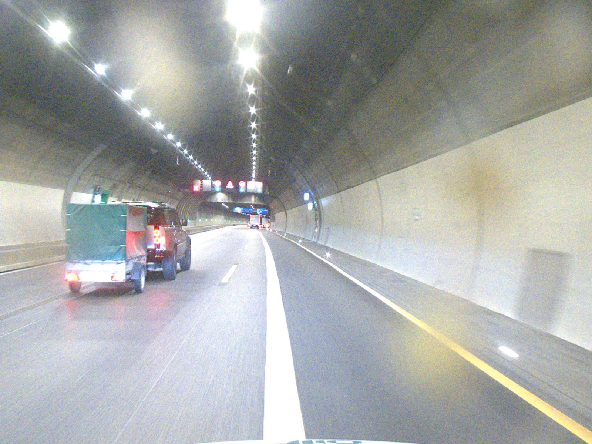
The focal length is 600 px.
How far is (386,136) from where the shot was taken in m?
17.7

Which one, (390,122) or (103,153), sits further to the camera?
(103,153)

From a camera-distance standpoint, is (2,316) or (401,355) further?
(2,316)

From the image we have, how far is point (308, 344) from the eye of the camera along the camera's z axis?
7.58m

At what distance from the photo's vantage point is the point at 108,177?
44683 mm

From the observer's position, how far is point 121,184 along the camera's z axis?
1975 inches

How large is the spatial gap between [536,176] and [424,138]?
16.9 feet

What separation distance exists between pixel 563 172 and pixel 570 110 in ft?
3.11

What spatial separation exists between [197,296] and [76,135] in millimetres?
23520

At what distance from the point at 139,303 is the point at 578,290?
7.11 m

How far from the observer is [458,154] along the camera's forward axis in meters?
12.7

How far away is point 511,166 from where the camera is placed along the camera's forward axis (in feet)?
33.8

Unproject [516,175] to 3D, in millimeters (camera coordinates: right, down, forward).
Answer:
(3709, -744, 10121)

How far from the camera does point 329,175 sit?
1286 inches

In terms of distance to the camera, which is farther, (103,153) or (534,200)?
(103,153)

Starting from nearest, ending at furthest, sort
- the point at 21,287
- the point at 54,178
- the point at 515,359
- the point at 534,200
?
the point at 515,359, the point at 534,200, the point at 21,287, the point at 54,178

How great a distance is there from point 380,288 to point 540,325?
543 cm

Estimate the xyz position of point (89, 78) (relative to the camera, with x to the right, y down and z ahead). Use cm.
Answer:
(-915, -606, 2627)

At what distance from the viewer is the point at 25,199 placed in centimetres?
3108

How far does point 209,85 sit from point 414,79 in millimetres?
18865

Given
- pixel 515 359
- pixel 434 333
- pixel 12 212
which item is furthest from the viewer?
pixel 12 212

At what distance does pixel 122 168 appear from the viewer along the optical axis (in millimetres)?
46167

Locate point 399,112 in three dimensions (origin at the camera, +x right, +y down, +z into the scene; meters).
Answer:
(2.64, -2.67, 15.28)
